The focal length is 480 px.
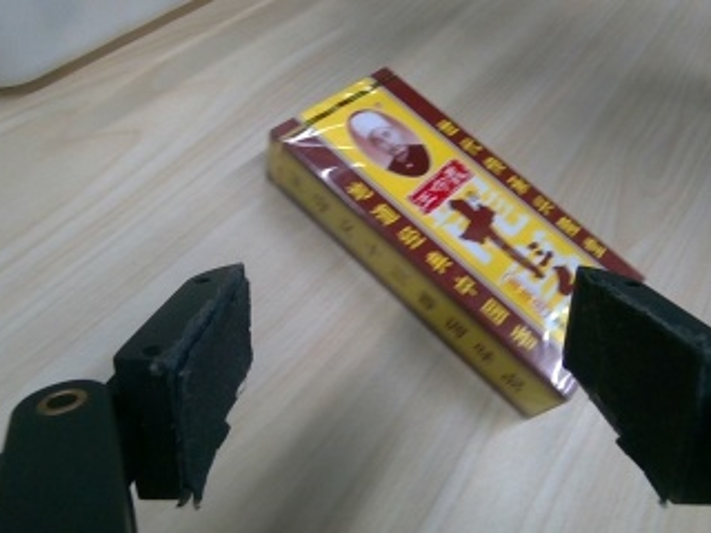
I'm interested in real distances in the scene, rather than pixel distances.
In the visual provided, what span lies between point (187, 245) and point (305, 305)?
42mm

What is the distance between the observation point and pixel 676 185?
0.224m

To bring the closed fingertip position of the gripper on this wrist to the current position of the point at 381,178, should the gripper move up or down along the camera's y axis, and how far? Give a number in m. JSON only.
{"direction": "up", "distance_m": 0.036}

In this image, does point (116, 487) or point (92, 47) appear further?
point (92, 47)

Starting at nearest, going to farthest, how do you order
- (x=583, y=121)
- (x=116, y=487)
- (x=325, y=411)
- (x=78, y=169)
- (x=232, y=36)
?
(x=116, y=487) < (x=325, y=411) < (x=78, y=169) < (x=232, y=36) < (x=583, y=121)

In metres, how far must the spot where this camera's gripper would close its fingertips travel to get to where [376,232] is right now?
0.038

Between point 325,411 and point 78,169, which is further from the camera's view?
point 78,169

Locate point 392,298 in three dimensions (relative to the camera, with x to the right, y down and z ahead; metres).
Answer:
(0.012, 0.011, 0.160)

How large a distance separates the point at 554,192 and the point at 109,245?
0.561 feet

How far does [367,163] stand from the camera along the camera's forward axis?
157 mm

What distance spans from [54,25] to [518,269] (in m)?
0.168

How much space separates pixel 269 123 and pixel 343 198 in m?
0.060

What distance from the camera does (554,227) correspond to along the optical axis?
16.0 cm

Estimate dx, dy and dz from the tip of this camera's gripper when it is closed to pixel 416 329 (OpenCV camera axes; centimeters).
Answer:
(0.8, 1.3, 4.4)

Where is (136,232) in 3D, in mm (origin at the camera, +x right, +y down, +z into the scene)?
(-69, -11, 153)

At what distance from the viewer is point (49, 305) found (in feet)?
0.448

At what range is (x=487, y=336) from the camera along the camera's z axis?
0.138m

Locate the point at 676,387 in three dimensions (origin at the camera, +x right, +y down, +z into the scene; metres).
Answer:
(0.047, 0.018, 0.069)

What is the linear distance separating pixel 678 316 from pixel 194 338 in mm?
74

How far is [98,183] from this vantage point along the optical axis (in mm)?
159

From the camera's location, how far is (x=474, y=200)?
15.8 centimetres

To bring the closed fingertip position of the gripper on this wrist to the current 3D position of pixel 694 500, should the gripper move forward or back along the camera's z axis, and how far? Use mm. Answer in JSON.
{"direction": "back", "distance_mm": 45}

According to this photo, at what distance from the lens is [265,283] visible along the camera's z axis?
0.154 m

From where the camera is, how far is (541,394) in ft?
0.443

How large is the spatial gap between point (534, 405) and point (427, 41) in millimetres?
181

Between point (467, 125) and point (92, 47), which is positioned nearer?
point (92, 47)

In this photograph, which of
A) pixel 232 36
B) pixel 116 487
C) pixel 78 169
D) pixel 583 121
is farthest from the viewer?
pixel 583 121
